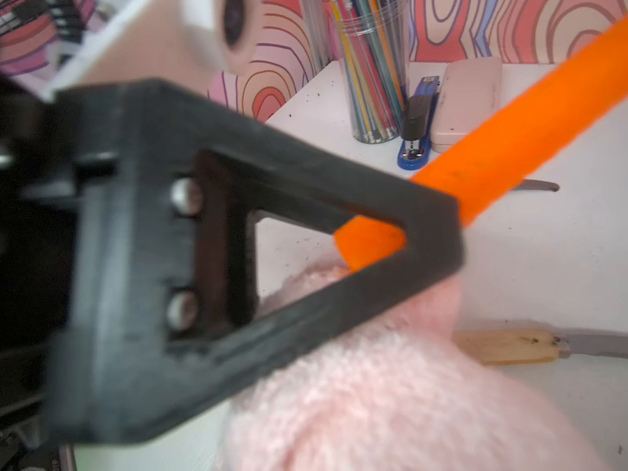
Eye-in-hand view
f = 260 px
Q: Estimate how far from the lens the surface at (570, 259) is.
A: Roughly 0.229m from the viewpoint.
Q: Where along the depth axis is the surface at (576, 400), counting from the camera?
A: Estimated at 0.179m.
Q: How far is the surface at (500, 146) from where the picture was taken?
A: Close to 0.069m.
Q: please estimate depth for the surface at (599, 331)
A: Depth: 0.197m.
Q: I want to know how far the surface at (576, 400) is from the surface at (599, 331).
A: 0.051m or so.
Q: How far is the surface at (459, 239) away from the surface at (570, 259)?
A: About 0.245m.
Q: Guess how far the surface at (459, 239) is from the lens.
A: It's 0.062m away.
